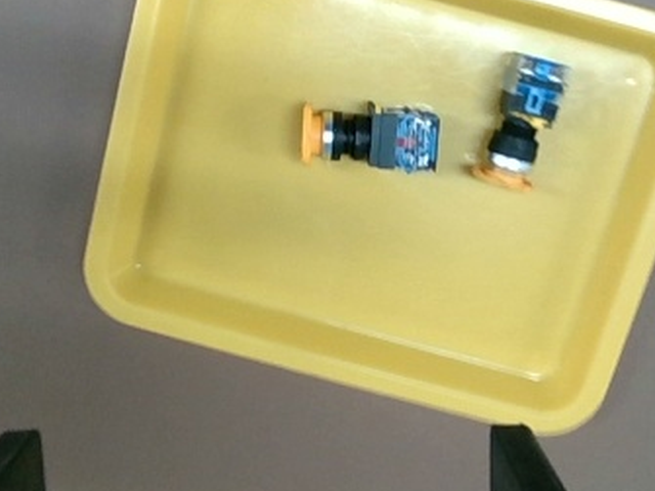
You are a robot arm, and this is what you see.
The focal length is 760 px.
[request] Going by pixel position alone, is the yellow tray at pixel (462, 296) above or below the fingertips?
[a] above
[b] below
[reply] a
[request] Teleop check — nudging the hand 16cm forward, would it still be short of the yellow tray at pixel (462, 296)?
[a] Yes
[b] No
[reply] a
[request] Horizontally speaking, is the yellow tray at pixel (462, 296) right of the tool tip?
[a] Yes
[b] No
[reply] a
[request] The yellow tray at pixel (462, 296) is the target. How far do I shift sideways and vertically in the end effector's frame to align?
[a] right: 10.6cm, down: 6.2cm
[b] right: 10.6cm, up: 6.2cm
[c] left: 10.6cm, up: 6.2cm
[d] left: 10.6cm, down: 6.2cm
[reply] a
